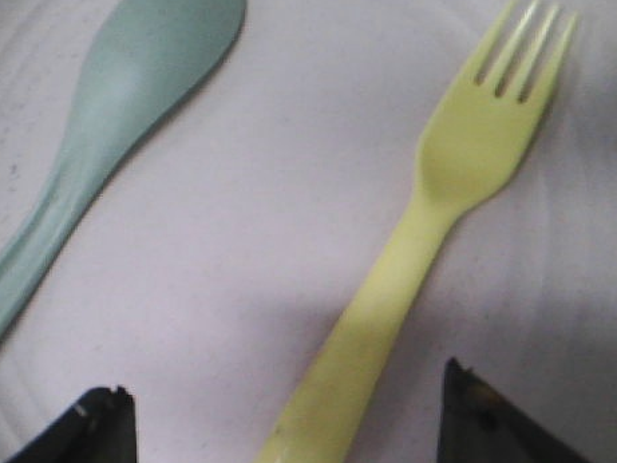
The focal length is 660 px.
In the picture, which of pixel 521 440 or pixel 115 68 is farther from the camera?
pixel 115 68

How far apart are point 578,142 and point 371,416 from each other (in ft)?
0.293

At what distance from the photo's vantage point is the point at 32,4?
0.194 metres

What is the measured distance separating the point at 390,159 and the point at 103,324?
9.5 centimetres

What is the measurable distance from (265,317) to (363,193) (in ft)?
0.145

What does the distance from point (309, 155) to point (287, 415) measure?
71 millimetres

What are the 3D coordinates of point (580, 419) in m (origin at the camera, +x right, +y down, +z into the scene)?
(0.063, 0.044, 0.157)

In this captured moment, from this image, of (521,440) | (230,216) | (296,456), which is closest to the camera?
(521,440)

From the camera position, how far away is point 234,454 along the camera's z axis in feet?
0.592

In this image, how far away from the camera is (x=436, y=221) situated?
174 mm

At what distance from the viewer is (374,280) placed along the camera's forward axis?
17.6cm

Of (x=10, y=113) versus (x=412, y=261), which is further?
(x=10, y=113)

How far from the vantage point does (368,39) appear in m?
0.188

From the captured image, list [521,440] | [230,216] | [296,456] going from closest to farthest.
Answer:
[521,440], [296,456], [230,216]

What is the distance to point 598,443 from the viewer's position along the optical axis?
0.496 feet

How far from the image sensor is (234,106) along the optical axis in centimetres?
19.2

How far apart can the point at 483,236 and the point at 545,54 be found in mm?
48

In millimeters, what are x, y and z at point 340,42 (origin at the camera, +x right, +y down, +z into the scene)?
(9, -53, 189)

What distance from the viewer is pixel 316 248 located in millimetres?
184

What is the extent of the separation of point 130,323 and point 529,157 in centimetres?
11.9

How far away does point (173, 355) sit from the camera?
0.612 feet

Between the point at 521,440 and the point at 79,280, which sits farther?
the point at 79,280

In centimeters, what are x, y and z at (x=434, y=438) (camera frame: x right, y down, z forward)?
(3.3, 5.4, 17.4)
